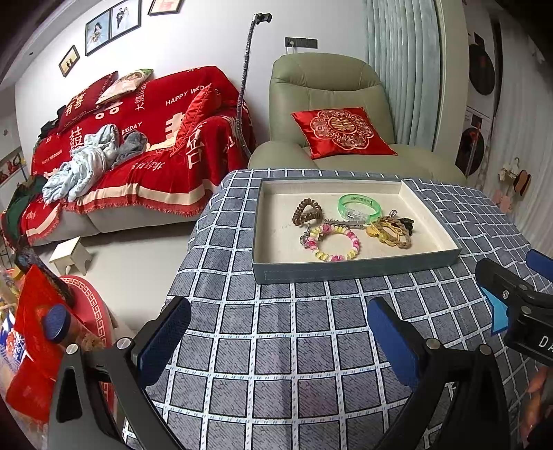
(1) Quick one: depth of point (x=103, y=242) (centimetres)? Leave out the unit.
Solution: 114.4
(2) Point (x=393, y=376) is how far from the camera (centimetres)? Leave out the unit.
Solution: 14.6
(3) If I'm looking through this camera, how far away is point (x=187, y=128) (centimetres)? Leave out the unit.
Solution: 87.1
(4) Point (x=141, y=224) closer than 240 centimetres to the lens?
Solution: yes
(5) what depth is point (x=357, y=219) at
Give it in centimetres. Leave out the unit.
Solution: 31.5
(6) Quick one: depth of point (x=280, y=98) (centimetres)? Leave out the unit.
Solution: 103.4
